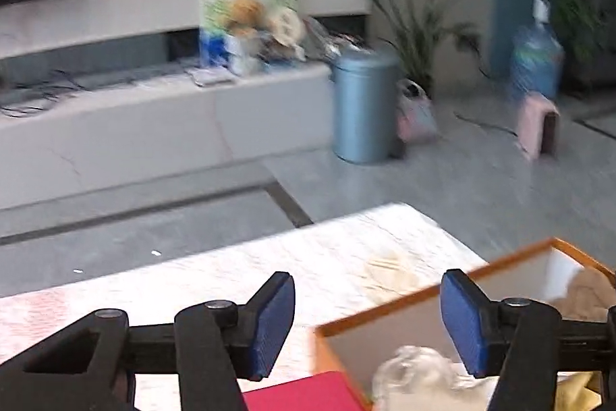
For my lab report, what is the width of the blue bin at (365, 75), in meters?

Looks like 0.228 meters.

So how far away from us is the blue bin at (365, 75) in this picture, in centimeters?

Approximately 175.7 centimeters.

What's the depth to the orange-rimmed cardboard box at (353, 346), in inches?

16.1 inches, roughly.

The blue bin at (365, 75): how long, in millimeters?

around 420 millimeters

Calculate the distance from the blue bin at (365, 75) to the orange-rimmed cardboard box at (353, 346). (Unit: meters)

Around 1.424 meters.

